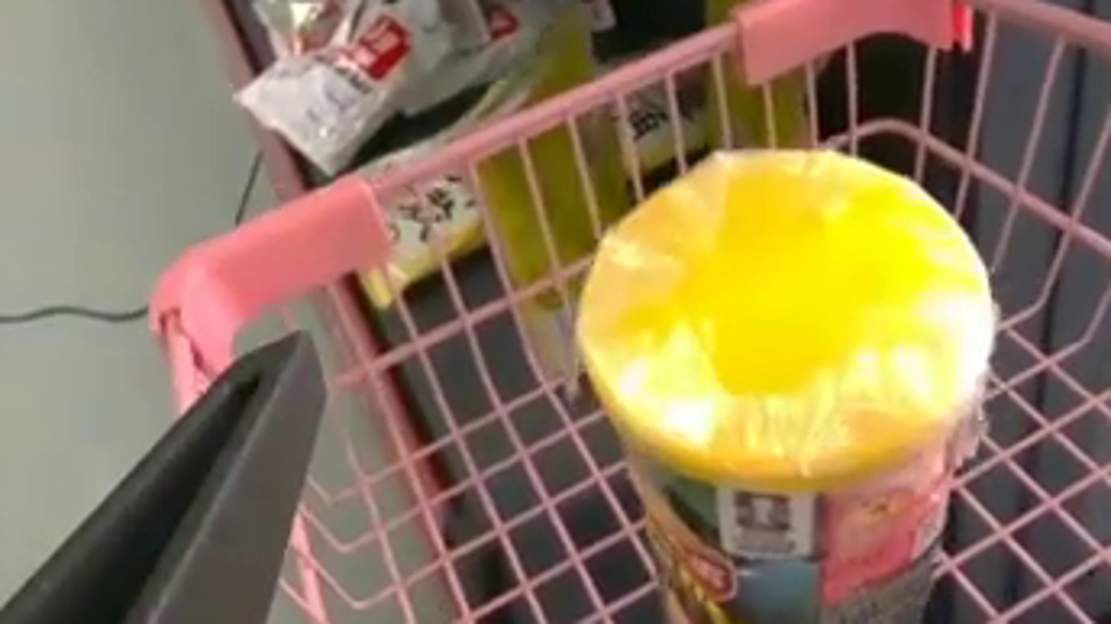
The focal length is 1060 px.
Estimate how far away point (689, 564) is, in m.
0.214
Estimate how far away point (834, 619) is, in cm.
22.1
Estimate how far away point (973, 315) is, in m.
0.172
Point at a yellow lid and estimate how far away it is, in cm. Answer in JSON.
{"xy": [786, 328], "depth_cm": 17.4}
